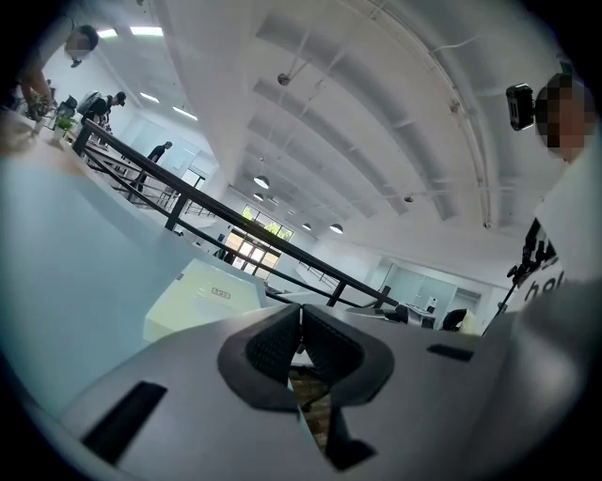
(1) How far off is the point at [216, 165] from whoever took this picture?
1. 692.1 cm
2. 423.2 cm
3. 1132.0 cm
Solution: 2
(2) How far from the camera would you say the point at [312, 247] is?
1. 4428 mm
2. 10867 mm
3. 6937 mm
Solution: 3
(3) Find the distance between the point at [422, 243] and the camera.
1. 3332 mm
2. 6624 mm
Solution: 1
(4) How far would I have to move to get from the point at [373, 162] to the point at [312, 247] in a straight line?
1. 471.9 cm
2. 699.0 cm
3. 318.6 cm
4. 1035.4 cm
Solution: 1
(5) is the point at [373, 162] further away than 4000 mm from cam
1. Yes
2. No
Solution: 2
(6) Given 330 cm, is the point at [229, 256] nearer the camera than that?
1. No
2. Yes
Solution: 1
